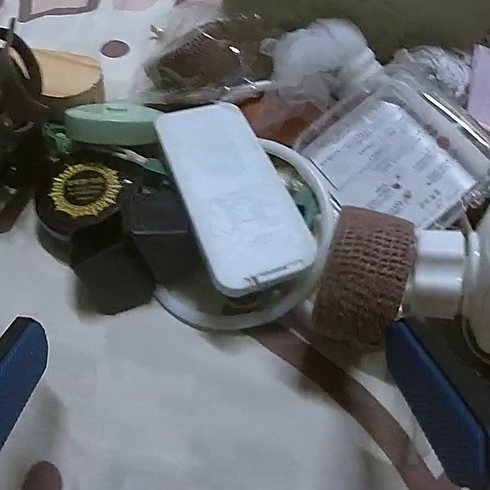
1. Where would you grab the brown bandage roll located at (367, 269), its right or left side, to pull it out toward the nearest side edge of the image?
right
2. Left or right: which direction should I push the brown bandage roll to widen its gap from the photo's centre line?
right
